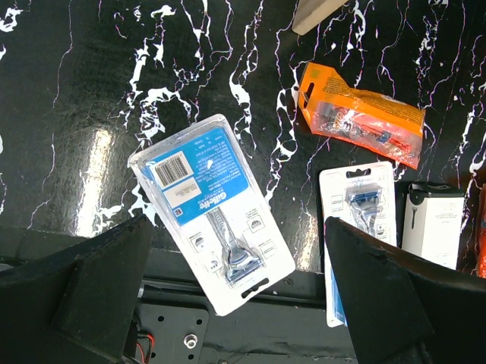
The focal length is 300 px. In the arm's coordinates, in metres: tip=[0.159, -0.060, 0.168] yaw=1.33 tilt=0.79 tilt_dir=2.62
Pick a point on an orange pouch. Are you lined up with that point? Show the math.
Orange pouch: pixel (361, 113)
Where the gripper would land, going straight down: (201, 188)
Offset right in the image ≈ 0.169 m
Offset up in the image ≈ 0.076 m
Image right, in the arm's axes = (cos(yaw), sin(yaw)) = (cos(1.33), sin(1.33)) = (0.238, 0.971)
Image up, in the arm's axes = (-sin(yaw), cos(yaw)) = (-0.971, 0.238)
Move = offset right × image right + offset up × image up = 0.169 × (0.238, 0.971) + 0.076 × (-0.971, 0.238) = (-0.034, 0.182) m
New position = tip + move = (0.159, -0.060) + (-0.034, 0.182) = (0.125, 0.122) m
Length of the move = √((-0.034)² + 0.182²) = 0.185 m
Lined up (within 0.02 m)? 0.185 ≥ 0.02, so no
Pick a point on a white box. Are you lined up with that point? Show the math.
White box: pixel (433, 223)
Where the gripper would land, going straight down: (201, 188)
Offset right in the image ≈ 0.273 m
Offset up in the image ≈ -0.048 m
Image right, in the arm's axes = (cos(yaw), sin(yaw)) = (cos(1.33), sin(1.33)) = (0.238, 0.971)
Image up, in the arm's axes = (-sin(yaw), cos(yaw)) = (-0.971, 0.238)
Move = offset right × image right + offset up × image up = 0.273 × (0.238, 0.971) + (-0.048) × (-0.971, 0.238) = (0.112, 0.254) m
New position = tip + move = (0.159, -0.060) + (0.112, 0.254) = (0.271, 0.194) m
Length of the move = √(0.112² + 0.254²) = 0.278 m
Lined up (within 0.02 m)? 0.278 ≥ 0.02, so no
